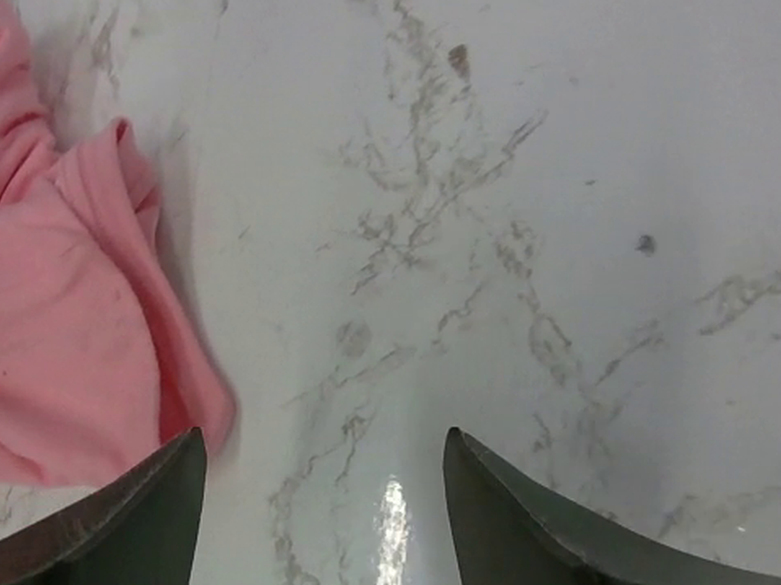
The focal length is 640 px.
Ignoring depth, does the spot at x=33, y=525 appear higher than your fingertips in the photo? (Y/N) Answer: N
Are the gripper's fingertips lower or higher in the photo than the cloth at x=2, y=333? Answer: lower
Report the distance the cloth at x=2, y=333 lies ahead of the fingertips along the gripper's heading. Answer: 9.4 centimeters
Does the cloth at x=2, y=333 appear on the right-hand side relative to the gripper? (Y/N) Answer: N
